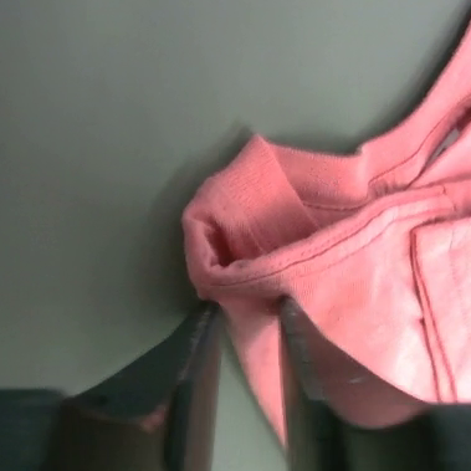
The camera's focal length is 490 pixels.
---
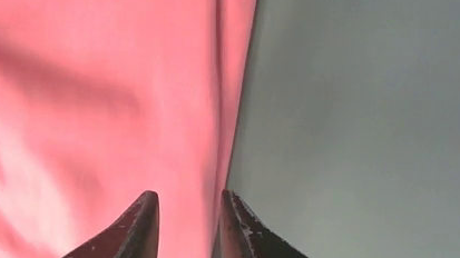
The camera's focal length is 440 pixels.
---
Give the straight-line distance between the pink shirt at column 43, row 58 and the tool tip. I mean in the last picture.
about 11.5 centimetres

